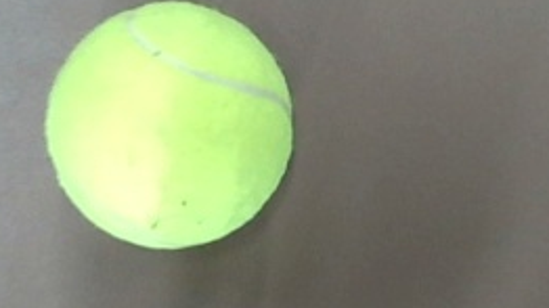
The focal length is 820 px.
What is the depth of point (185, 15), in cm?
20.7
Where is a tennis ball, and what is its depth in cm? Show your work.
Pixel: (170, 112)
Edges: (168, 3), (168, 248)
Apparent span = 248 - 3 = 245 px
Physical span: about 6.3 cm
Distance = focal length * physical span / apparent span = 820 * 6.3 / 245 = 21.1 cm
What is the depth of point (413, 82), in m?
0.259
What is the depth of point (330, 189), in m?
0.259
